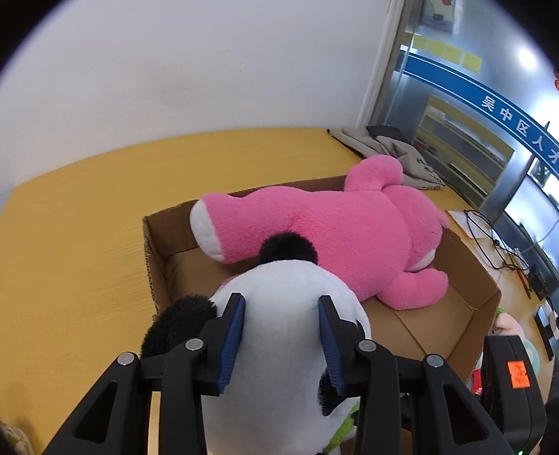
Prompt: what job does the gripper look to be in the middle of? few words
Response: moving stuffed toys at a box

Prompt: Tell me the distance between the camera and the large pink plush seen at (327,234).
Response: 245 mm

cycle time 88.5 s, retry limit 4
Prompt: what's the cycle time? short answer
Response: 88.5 s

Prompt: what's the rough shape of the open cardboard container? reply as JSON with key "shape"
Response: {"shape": "rectangular"}

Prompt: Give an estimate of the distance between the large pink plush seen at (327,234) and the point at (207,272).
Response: 158 mm

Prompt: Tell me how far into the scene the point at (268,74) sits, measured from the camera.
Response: 593 mm

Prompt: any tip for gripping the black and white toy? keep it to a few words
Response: squeeze gently, it's soft

